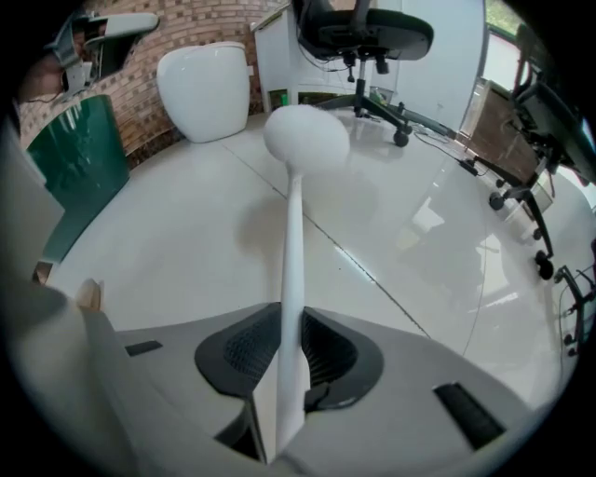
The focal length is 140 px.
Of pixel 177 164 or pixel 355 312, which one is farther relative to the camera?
pixel 177 164

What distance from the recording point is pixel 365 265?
0.19m

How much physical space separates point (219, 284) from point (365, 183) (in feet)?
1.16

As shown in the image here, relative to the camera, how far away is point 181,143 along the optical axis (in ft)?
2.34

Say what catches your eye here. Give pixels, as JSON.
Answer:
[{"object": "bathtub", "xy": [203, 93]}]

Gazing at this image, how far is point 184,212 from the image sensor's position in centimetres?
27.0

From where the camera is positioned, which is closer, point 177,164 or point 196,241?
point 196,241

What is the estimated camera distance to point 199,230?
235 millimetres

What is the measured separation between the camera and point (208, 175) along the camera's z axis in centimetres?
36.1

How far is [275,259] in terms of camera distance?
198 mm

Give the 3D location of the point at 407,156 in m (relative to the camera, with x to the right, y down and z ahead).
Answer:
(0.446, -0.303, 0.431)

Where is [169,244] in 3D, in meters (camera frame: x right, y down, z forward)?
(-0.245, 0.024, 0.218)

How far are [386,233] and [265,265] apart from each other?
206 millimetres

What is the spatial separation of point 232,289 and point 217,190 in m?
0.25

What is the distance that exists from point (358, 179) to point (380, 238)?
17.5 cm

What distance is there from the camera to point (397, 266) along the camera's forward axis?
18.1 cm

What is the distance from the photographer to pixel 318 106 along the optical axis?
20.43 inches
